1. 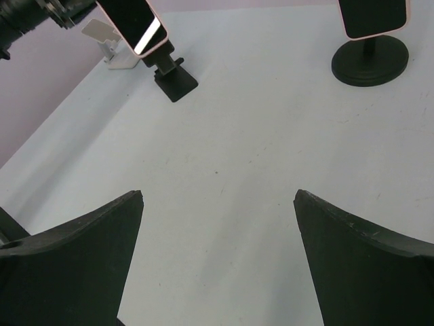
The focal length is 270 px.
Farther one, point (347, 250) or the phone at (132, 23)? The phone at (132, 23)
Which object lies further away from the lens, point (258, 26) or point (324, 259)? Point (258, 26)
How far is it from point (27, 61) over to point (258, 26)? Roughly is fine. 24 inches
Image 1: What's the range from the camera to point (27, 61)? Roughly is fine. 27 inches
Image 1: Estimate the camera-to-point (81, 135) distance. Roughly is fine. 25 inches
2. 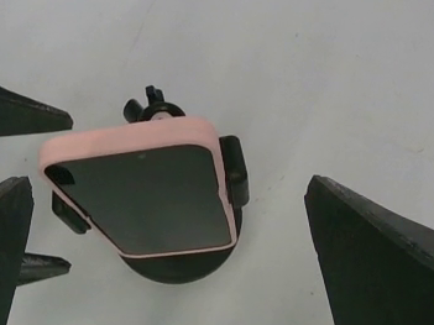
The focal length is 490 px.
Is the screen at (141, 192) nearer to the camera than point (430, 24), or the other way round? The screen at (141, 192)
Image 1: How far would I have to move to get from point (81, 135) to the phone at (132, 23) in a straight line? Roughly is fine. 11 inches
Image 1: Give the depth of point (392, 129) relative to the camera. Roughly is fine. 14 inches
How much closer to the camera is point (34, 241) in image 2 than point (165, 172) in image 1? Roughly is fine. 3 inches
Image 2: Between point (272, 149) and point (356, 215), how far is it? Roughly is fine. 13 inches
